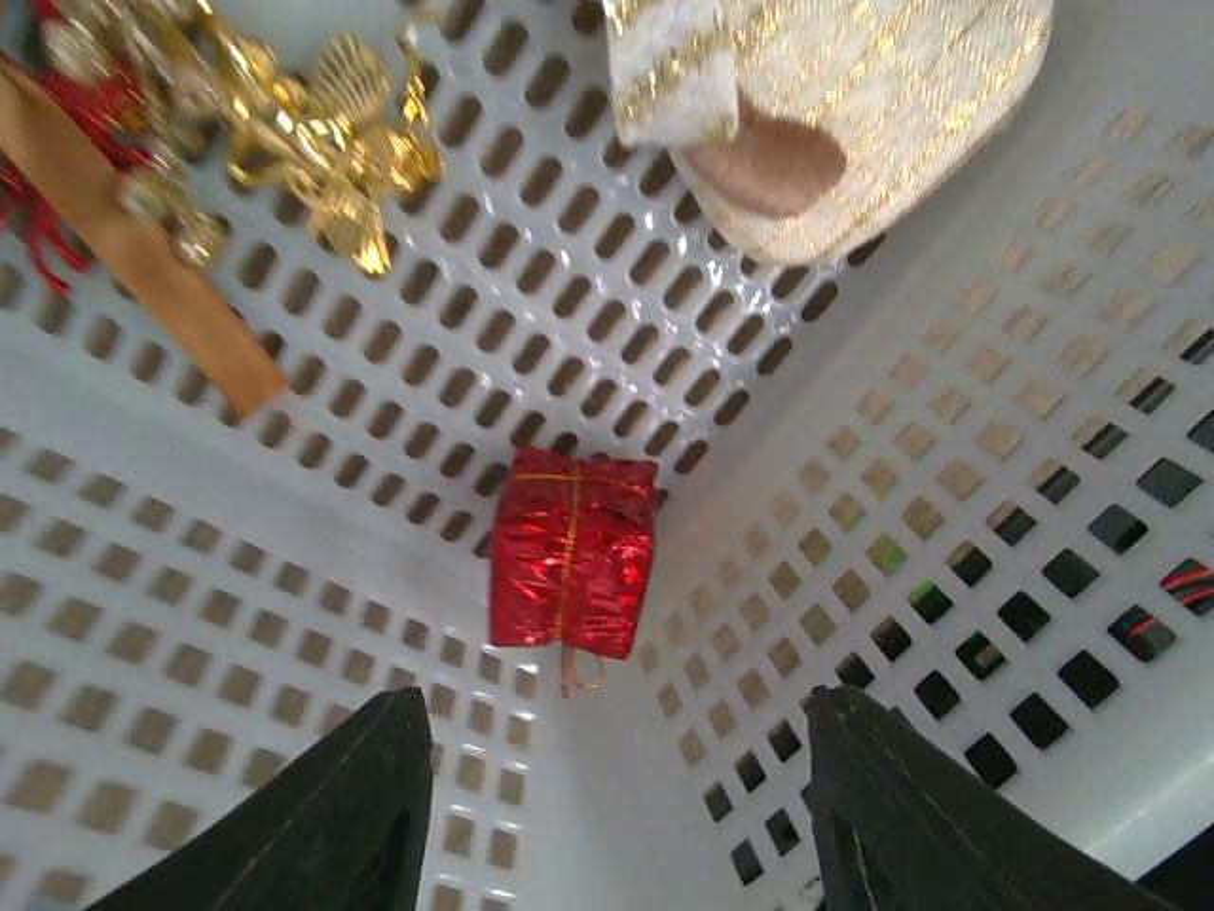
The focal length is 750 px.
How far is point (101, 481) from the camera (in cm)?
15.3
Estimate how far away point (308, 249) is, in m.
0.148
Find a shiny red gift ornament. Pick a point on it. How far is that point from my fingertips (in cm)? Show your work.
Where the fingertips would meet: pixel (619, 733), depth ≈ 9.5 cm
Shiny red gift ornament: pixel (571, 558), depth ≈ 15.1 cm
Forward = object depth − fingertip depth = 15.1 − 9.5 = 5.6 cm
Right of the fingertips ≈ -0.9 cm
Down from the fingertips ≈ -1.5 cm
Total distance = √(forward² + right² + down²) = √(5.6² + (-0.9)² + (-1.5)²) = 5.9 cm
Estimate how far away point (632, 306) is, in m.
0.163
